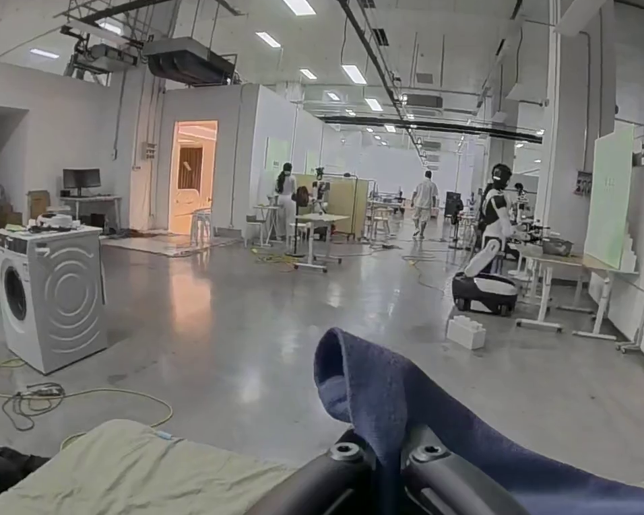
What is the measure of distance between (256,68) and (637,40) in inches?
291.42

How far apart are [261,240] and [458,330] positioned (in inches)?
167.62

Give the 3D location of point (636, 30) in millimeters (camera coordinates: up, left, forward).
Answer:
(4112, -5304, 4342)

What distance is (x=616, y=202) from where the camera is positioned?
2.971 m

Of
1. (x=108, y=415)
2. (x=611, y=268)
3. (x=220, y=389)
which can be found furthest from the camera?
(x=611, y=268)

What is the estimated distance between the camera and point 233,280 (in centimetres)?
465.0

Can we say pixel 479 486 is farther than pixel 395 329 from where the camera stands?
No

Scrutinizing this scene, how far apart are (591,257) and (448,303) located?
1693mm

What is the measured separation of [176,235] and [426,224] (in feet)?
15.412

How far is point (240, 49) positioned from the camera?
22.390 ft

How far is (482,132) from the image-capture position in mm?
6422

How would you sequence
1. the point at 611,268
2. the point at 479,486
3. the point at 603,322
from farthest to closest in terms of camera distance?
the point at 603,322 > the point at 611,268 > the point at 479,486

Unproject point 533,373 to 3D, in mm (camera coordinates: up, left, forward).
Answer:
(-855, -1497, 2391)

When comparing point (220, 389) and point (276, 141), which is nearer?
point (220, 389)

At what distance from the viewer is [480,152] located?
6.535m

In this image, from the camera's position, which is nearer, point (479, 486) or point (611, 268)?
point (479, 486)

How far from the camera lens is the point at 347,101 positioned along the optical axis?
24.117ft

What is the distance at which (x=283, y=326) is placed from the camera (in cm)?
328.8

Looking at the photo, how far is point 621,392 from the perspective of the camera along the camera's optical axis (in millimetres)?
1988

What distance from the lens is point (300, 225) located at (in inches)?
237.99

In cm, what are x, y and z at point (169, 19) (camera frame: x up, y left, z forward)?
(446.1, 308.0, 613.1)

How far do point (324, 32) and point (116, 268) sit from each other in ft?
17.789

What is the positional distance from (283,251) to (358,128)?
293.2 centimetres
